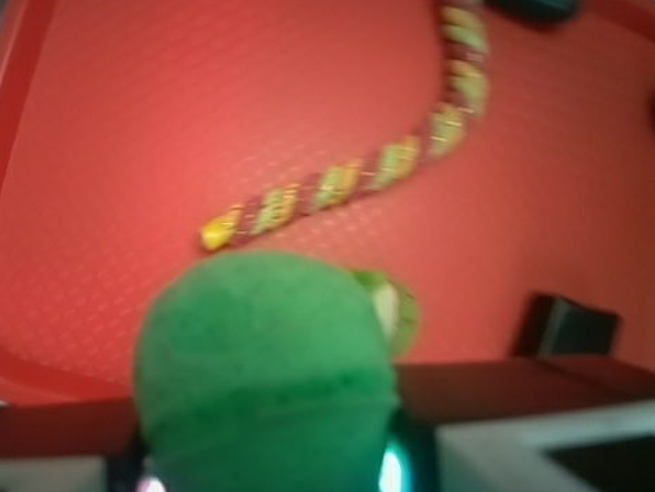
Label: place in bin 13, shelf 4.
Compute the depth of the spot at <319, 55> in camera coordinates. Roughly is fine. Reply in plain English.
The estimated depth of the spot at <319, 55> from the camera is 26 centimeters.
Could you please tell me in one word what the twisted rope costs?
Unknown
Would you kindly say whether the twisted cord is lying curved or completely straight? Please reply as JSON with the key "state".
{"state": "curved"}
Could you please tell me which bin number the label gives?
Bin 13.
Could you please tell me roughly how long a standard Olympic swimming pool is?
A standard Olympic swimming pool is 50 metres long.
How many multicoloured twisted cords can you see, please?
There is one multicoloured twisted cord.
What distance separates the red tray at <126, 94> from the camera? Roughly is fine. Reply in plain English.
The red tray at <126, 94> sits 24 centimeters from the camera.
